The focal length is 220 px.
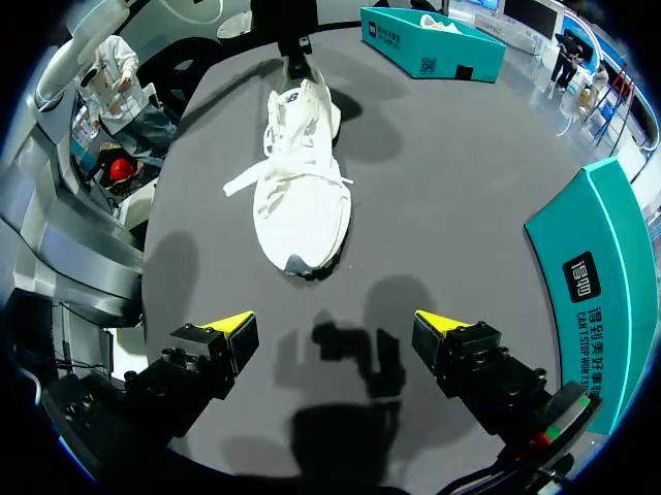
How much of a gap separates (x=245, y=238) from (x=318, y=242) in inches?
5.02

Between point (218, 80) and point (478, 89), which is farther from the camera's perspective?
point (218, 80)

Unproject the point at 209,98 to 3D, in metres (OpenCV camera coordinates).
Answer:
(-0.367, -0.416, 0.474)

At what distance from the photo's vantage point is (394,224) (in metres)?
0.256

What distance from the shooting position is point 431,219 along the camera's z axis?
9.96 inches

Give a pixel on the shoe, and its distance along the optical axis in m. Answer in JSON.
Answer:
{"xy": [304, 185], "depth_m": 0.211}

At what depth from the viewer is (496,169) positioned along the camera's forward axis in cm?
27.0

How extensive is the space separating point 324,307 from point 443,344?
0.545 feet

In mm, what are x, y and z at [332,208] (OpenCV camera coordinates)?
(-1, -28, 204)

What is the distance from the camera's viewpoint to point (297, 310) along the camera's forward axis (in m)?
0.231

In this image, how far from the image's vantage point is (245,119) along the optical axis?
38.6cm

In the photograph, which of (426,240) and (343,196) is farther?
(426,240)

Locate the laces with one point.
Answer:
(252, 178)

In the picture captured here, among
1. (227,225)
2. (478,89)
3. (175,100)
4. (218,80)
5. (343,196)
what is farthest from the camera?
(175,100)

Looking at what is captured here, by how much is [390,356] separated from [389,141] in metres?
0.297

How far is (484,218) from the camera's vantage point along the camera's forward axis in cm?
24.3

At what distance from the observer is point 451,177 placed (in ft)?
0.893

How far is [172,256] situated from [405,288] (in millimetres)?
338

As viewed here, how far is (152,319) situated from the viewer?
0.241 m
